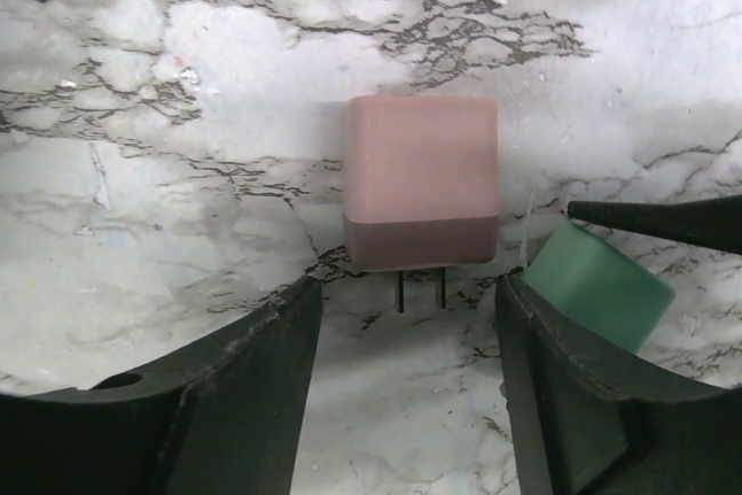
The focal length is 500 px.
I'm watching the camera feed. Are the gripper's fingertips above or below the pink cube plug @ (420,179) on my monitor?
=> The gripper's fingertips appear below the pink cube plug @ (420,179) in the image.
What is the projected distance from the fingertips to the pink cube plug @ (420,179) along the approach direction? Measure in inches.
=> The pink cube plug @ (420,179) is 0.3 inches ahead.
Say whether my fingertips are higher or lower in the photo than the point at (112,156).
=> In the photo, the fingertips appear lower than the point at (112,156).
